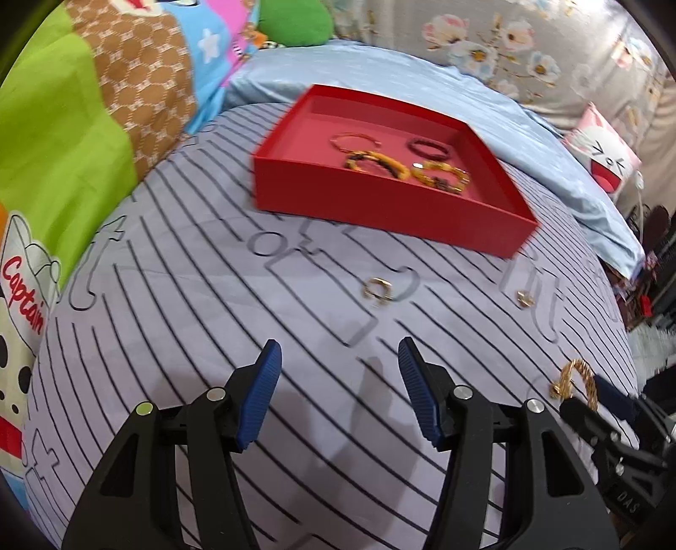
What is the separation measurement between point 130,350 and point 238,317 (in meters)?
0.078

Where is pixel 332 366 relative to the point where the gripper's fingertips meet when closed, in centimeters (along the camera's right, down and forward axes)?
(-0.3, 1.7, 1.1)

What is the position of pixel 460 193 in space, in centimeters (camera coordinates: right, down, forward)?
(14.2, -9.5, 26.7)

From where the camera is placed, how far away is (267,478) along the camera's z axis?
0.099 metres

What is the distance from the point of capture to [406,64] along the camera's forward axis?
69.7 cm

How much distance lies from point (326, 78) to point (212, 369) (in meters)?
0.457

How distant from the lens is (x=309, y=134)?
29.0 cm

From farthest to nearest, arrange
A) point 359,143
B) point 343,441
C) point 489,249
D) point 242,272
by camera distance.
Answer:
point 359,143 > point 489,249 > point 242,272 > point 343,441

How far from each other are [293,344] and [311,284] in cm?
4.2

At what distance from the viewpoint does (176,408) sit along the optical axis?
6.9 centimetres

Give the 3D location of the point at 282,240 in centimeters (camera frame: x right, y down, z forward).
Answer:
(-4.0, -2.5, 18.6)

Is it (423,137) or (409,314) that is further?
(423,137)

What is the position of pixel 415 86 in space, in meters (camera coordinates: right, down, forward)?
(0.173, -0.421, 0.453)

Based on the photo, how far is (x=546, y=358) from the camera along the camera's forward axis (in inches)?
6.30

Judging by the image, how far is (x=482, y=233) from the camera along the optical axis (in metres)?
0.194

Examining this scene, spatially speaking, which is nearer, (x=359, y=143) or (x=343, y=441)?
(x=343, y=441)

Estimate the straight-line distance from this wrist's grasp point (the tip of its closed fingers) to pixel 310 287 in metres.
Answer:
0.049

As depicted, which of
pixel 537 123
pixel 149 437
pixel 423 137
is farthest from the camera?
pixel 537 123

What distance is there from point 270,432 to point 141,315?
0.109m

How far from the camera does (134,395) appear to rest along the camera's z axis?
0.105 m

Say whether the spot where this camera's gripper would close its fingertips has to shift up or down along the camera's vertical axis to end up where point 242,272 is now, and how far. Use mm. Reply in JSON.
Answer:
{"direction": "up", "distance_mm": 36}

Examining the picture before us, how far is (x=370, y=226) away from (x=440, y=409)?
0.518 ft

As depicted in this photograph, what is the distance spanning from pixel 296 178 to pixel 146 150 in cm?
19.8

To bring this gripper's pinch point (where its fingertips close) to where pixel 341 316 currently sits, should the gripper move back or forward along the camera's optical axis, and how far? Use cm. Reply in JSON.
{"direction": "forward", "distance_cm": 2.9}

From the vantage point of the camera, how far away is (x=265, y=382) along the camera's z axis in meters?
0.095

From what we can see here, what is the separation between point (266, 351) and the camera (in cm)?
10.5
